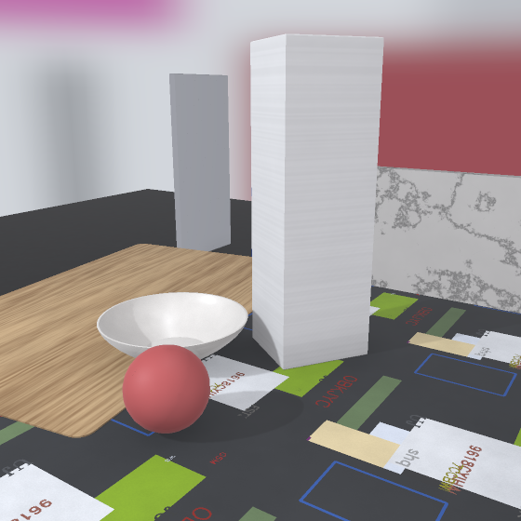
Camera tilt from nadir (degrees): 74°
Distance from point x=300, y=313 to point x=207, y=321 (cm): 10.5 cm
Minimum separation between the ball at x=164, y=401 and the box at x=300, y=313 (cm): 8.5 cm
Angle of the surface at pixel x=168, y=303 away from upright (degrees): 40°
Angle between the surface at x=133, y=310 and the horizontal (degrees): 50°
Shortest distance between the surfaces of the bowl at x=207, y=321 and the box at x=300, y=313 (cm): 1.1 cm
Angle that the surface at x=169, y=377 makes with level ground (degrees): 49°
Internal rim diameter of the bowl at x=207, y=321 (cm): 12.1 cm
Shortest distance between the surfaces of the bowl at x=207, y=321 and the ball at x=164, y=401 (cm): 2.2 cm
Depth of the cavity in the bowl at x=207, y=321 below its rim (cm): 3.0 cm
